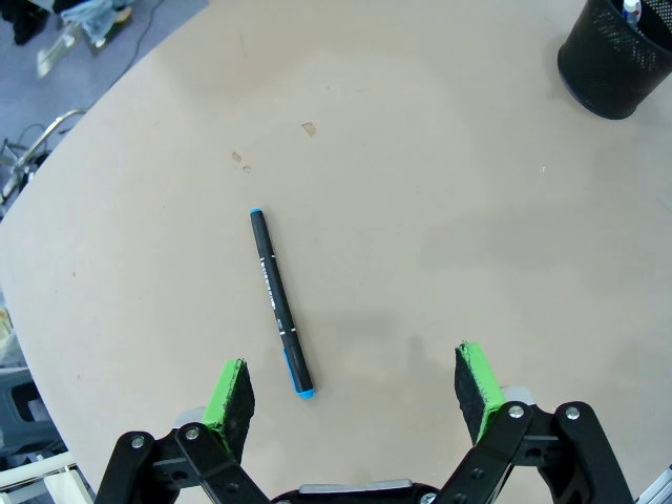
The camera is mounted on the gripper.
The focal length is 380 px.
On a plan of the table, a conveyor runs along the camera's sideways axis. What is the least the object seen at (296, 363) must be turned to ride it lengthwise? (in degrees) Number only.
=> 73
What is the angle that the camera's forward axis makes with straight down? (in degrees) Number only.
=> 12
